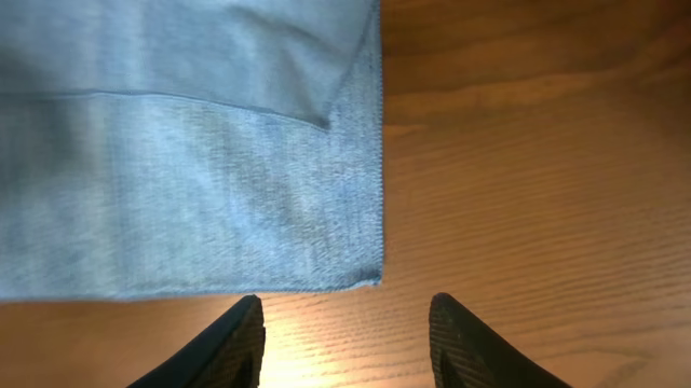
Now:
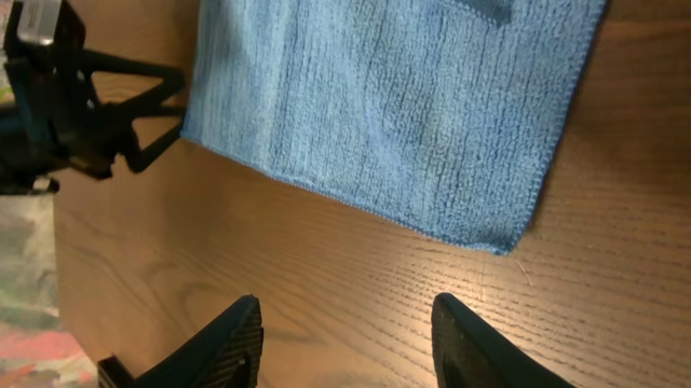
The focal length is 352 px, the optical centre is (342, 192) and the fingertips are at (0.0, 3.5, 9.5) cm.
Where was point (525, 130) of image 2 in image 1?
[361, 197]
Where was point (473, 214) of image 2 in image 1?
[345, 263]
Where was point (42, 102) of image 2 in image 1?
out of view
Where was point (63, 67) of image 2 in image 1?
out of view
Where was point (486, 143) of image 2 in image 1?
[338, 211]
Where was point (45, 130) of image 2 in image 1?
out of view
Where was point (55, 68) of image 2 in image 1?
out of view
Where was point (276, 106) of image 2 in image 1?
[109, 223]
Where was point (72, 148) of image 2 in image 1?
out of view
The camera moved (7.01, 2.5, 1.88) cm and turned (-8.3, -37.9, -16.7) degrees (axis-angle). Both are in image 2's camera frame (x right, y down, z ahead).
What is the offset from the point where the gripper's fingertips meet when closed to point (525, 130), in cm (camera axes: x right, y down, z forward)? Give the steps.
Match in image 1: (361, 197)
Lens distortion: small
Corrected for the turn = (361, 197) rotated by (8.3, 37.9, 16.7) degrees = (651, 187)
Disparity in x = 651 - 525 = 126 px
Pixels from centre = 651 - 342 = 309 px
Depth = (focal length * move right - pixels from centre * move ahead) / disparity = (352 * 7.01 - 309 * 1.88) / 126 = (2467.52 - 580.92) / 126 = 1886.6 / 126 = 15.0 cm
Right of the camera = (x - centre x) * depth / focal length = (525 - 342) * 15.0 / 352 = 7.8 cm
Down from the camera = (y - centre y) * depth / focal length = (130 - 192) * 15.0 / 352 = -2.6 cm
Offset = (right, down, depth) - fingertips = (7.8, -2.6, 15.0) - (0.0, 3.5, 9.5) = (7.8, -6.1, 5.5) cm
Would the fingertips close on that exact spot? no
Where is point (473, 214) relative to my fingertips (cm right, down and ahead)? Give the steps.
Match in image 1: (345, 263)
Lens distortion: small
Corrected for the turn = (345, 263) rotated by (8.3, 37.9, 16.7) degrees = (593, 258)
Disparity in x = 593 - 473 = 120 px
Pixels from centre = 593 - 342 = 251 px
Depth = (focal length * move right - pixels from centre * move ahead) / disparity = (352 * 7.01 - 251 * 1.88) / 120 = (2467.52 - 471.88) / 120 = 1995.64 / 120 = 16.6 cm
Right of the camera = (x - centre x) * depth / focal length = (473 - 342) * 16.6 / 352 = 6.2 cm
Down from the camera = (y - centre y) * depth / focal length = (214 - 192) * 16.6 / 352 = 1.0 cm
Offset = (right, down, depth) - fingertips = (6.2, 1.0, 16.6) - (0.0, 3.5, 9.5) = (6.2, -2.5, 7.1) cm
Would the fingertips close on that exact spot? no
